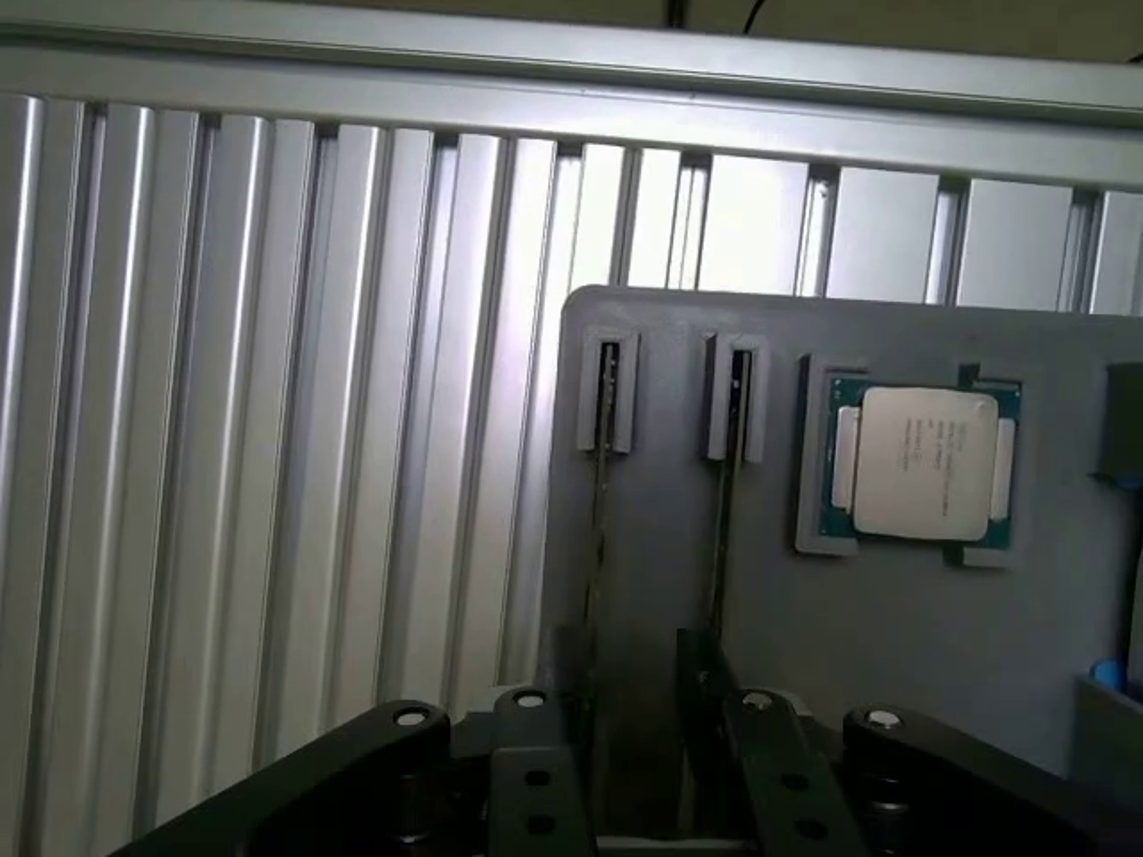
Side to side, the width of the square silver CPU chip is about 4 centimetres.
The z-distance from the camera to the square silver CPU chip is 19 centimetres.
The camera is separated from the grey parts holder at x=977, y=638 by 21 centimetres.
